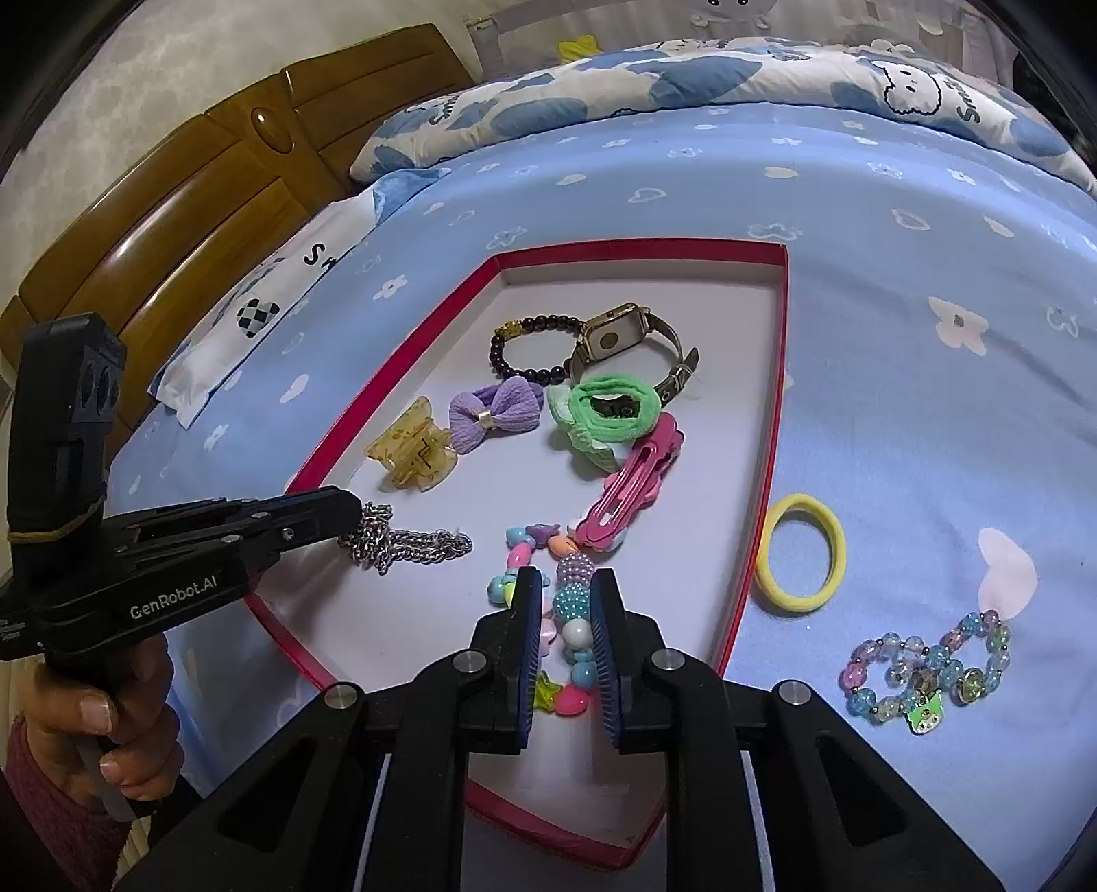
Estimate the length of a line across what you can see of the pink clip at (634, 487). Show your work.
Physical size ≈ 1.7 cm
Opposite edges: (616, 473), (653, 502)
Size in pixels = √((653 - 616)² + (502 - 473)²) = 47 px
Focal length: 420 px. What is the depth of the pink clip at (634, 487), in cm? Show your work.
Depth = focal length · physical size / size in pixels = 420 · 1.7 / 47 = 15.2 cm
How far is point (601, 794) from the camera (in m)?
0.097
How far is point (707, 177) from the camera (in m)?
0.320
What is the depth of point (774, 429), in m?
0.131
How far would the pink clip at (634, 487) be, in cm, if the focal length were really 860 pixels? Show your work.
Depth = focal length · physical size / size in pixels = 860 · 1.7 / 47 = 31.1 cm
